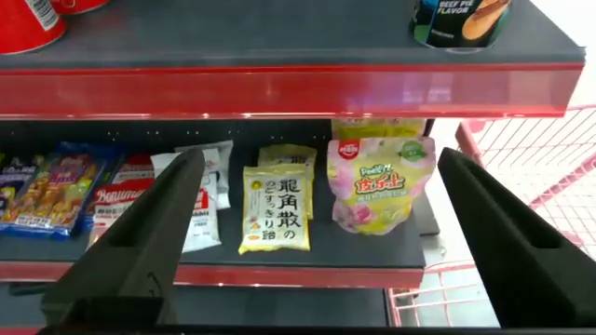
Seen from the camera, the white packet at pixel (224, 145) lies at a depth of 27.7 inches.
The real-world width of the yellow packet at pixel (274, 220) is close to 4.8 inches.
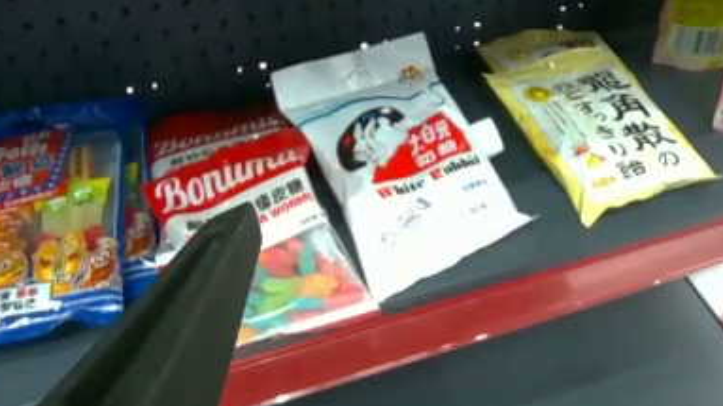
Seen from the camera, the yellow packet at pixel (618, 153) lies at a depth of 20.2 inches.
The real-world width of the white packet at pixel (367, 101) is close to 4.8 inches.
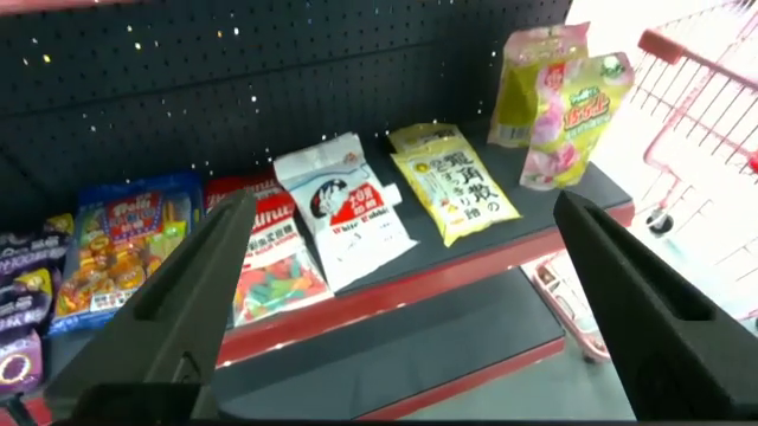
Seen from the camera, the white packet at pixel (325, 173) lies at a depth of 23.1 inches.
